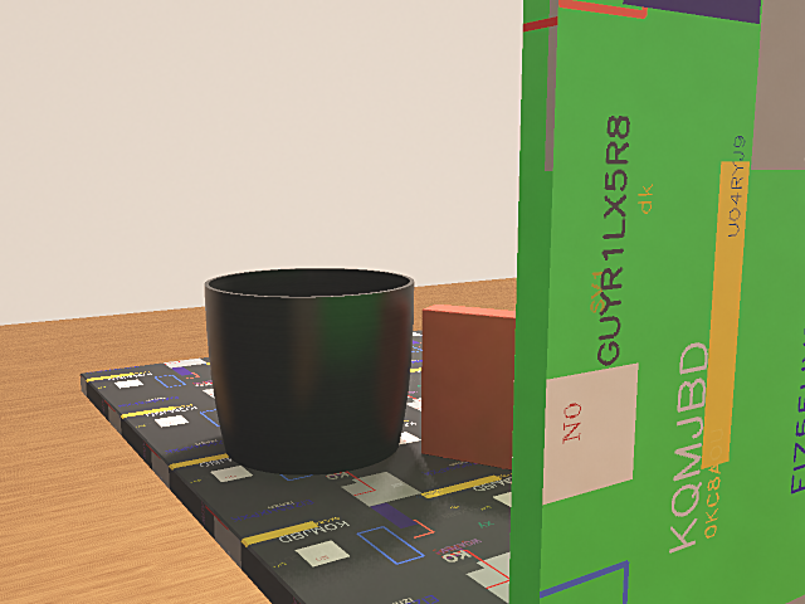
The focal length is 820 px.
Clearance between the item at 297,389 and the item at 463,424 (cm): 1.3 cm
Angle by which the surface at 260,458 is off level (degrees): 79 degrees
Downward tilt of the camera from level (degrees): 10 degrees
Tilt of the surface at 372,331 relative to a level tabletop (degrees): 89 degrees
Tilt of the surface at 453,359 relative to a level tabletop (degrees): 90 degrees
